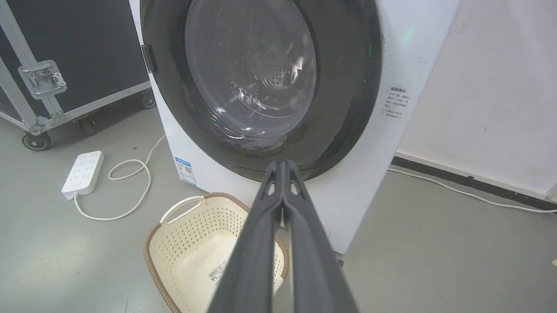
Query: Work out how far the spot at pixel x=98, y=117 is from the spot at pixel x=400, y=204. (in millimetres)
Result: 1623 millimetres
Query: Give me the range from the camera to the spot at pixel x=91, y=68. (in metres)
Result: 0.918 metres
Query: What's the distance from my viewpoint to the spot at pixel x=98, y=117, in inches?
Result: 48.2 inches
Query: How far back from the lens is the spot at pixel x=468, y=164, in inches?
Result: 31.7 inches
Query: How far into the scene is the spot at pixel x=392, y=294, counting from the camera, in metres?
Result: 0.538 metres
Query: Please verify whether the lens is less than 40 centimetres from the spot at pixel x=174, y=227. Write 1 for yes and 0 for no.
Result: 0
